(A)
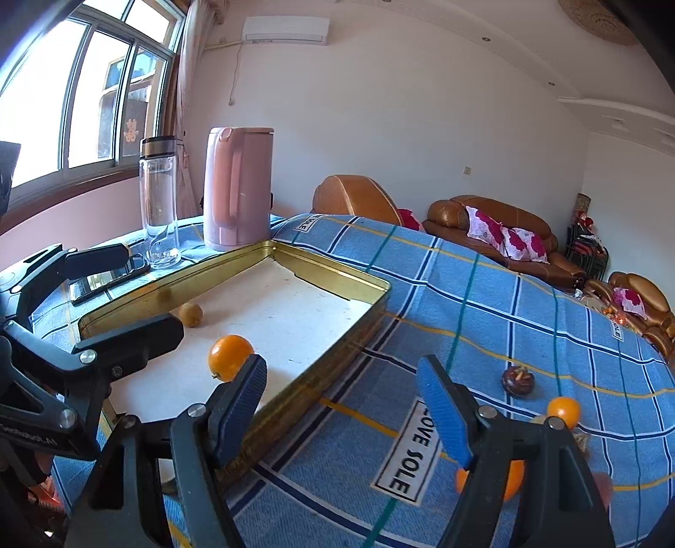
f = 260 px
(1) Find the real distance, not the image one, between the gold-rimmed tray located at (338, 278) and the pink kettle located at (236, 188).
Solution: Around 0.234 m.
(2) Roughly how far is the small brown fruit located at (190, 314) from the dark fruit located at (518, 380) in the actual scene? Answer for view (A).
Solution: Around 0.341 m.
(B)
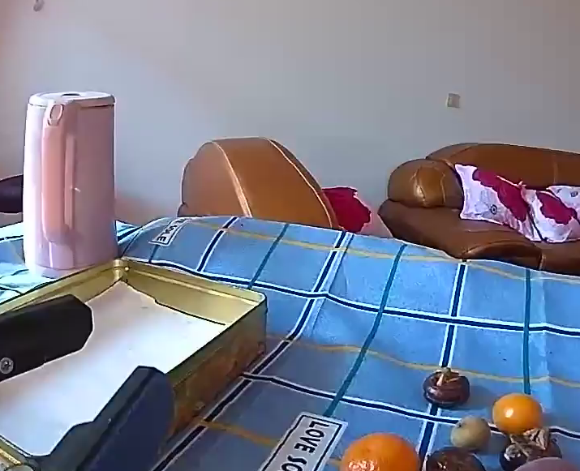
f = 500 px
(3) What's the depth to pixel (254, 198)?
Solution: Around 1.511 m.
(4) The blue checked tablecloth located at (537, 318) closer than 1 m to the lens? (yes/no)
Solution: Yes.
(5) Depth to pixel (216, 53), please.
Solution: Around 2.545 m.
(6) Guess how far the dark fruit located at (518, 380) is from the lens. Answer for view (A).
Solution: Around 0.206 m.
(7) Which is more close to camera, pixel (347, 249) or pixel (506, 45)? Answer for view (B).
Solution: Pixel (347, 249).
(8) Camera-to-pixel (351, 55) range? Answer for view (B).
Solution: Around 2.727 m.
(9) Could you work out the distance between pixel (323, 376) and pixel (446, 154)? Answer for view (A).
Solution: Around 2.843 m.
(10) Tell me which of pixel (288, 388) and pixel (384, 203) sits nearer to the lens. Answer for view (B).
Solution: Pixel (288, 388).
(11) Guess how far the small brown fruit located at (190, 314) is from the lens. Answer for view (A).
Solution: Around 0.233 m.
